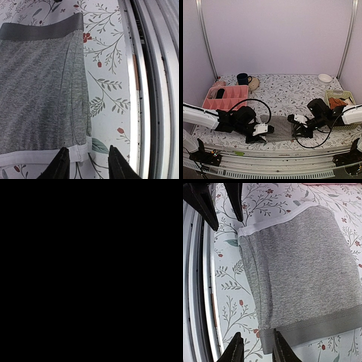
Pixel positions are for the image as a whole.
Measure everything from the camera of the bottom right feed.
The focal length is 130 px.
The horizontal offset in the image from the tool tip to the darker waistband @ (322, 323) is 9 cm to the right.
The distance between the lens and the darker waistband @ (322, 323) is 15 cm.
